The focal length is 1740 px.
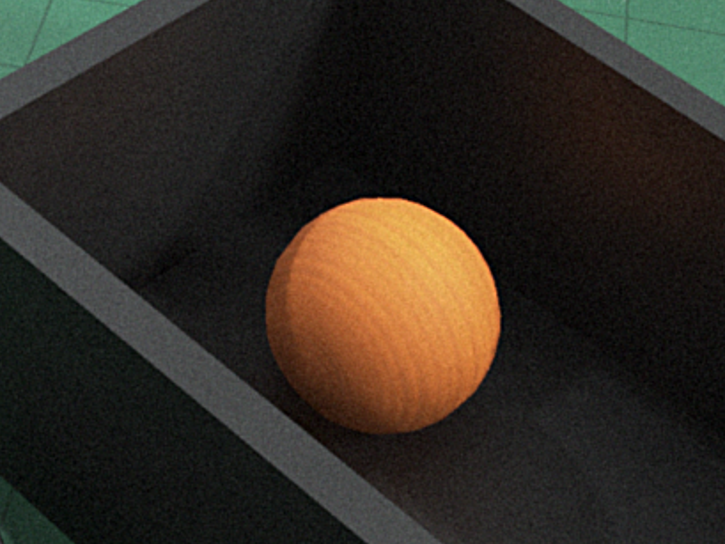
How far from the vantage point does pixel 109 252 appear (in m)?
0.59

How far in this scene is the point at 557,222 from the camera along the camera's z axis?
1.982 ft

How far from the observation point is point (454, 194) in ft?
2.08

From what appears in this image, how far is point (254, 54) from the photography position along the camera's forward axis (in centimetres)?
58.7

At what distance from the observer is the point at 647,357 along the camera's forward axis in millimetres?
607

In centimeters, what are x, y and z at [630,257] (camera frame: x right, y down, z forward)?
(9.0, -0.5, 58.7)

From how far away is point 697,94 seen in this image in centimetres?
54.4

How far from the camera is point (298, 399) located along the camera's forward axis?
59.5 cm

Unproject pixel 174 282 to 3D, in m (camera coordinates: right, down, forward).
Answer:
(-0.067, 0.004, 0.624)

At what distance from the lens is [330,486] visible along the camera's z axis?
1.409ft

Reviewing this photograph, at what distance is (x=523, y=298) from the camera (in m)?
0.64
